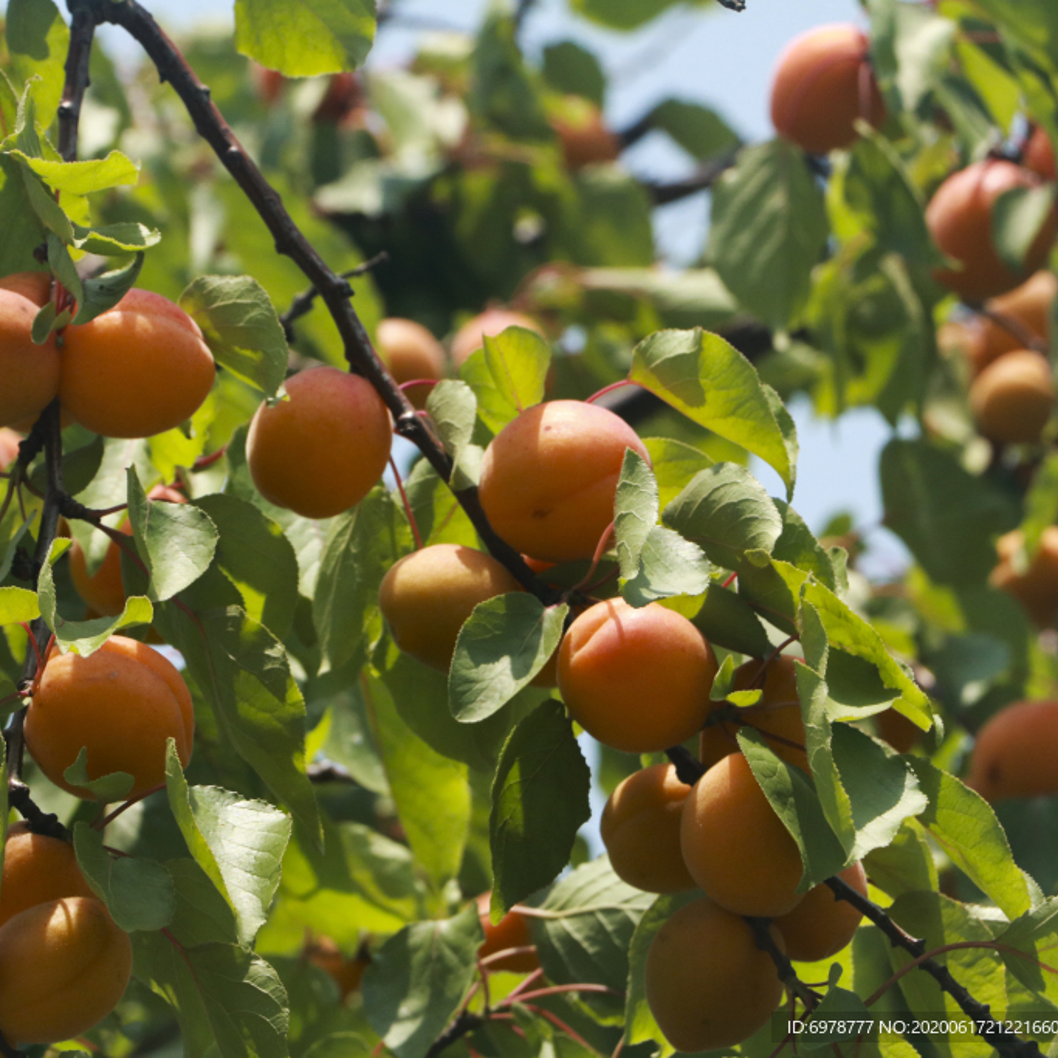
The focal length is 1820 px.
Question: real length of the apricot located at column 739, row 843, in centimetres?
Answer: 4.3cm.

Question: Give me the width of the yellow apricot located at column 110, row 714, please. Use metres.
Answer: 0.044m.

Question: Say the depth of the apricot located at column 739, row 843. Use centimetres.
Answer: 47.5cm.

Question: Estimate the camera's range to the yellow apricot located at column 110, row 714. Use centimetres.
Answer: 45.8cm.

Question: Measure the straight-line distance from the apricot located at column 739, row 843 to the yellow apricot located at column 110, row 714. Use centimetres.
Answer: 16.7cm.

